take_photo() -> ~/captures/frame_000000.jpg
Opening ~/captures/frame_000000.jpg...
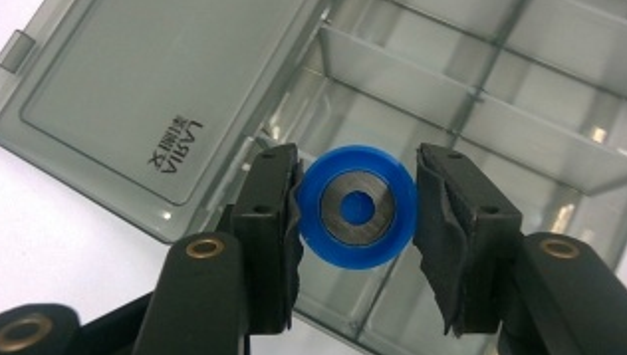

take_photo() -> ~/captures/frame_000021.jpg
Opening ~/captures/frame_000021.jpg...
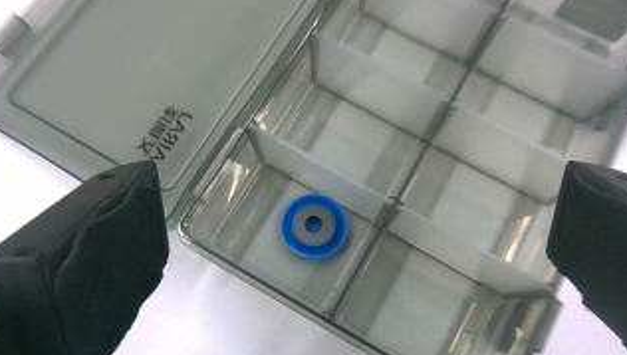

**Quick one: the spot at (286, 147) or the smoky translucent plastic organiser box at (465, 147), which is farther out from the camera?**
the smoky translucent plastic organiser box at (465, 147)

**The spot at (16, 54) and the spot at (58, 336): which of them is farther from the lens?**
the spot at (16, 54)

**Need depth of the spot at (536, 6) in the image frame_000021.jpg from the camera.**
approximately 8.8 inches

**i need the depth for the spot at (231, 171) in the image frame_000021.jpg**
approximately 8.1 inches

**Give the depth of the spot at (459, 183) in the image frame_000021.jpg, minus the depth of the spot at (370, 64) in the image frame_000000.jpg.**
1.1 inches

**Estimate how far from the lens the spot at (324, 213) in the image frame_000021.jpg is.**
approximately 7.6 inches

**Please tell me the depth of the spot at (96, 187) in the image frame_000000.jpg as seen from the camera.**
approximately 7.7 inches

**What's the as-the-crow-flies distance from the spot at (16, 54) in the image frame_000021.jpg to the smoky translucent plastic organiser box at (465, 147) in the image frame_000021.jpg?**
approximately 8.9 inches

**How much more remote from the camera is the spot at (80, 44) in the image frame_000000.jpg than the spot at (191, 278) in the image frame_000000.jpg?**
approximately 6.1 inches

